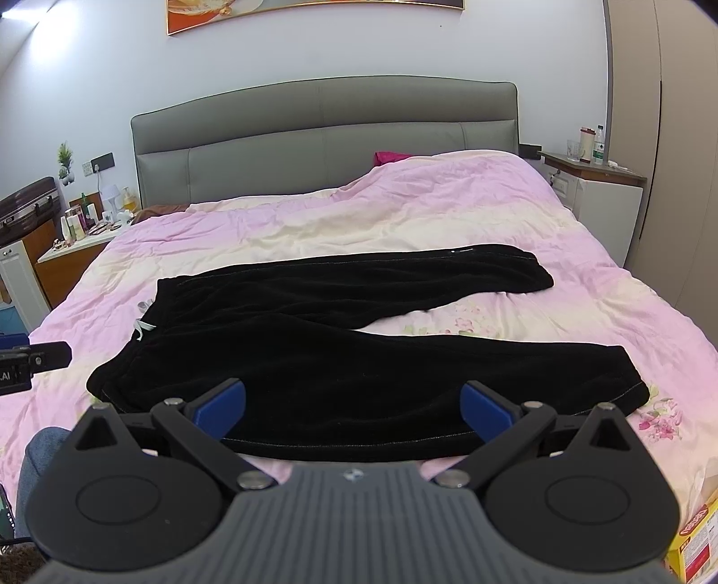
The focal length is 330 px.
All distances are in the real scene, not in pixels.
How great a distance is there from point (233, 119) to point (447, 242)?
1137 millimetres

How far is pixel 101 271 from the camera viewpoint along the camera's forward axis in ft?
2.76

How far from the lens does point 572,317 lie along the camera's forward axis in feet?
1.99

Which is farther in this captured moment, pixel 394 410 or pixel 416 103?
pixel 416 103

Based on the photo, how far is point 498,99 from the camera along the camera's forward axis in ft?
4.30

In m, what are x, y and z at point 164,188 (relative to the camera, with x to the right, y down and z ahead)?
(-0.939, -0.545, 1.366)

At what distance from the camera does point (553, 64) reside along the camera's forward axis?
1252 mm

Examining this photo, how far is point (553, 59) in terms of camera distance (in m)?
1.24

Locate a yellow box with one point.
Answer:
(696,544)

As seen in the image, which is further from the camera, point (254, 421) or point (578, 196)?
point (578, 196)

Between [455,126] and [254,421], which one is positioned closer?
[254,421]

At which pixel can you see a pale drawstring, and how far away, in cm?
[144, 328], 60.1 cm

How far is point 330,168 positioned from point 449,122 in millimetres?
604

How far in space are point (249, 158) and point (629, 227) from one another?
202.2cm

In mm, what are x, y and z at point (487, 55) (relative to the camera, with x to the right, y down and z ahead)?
(655, -1246, 1265)

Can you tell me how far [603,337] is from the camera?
538 millimetres

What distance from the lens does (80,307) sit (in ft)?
2.30

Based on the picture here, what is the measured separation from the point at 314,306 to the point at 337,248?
0.26 meters

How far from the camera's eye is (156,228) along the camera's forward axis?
3.545 feet
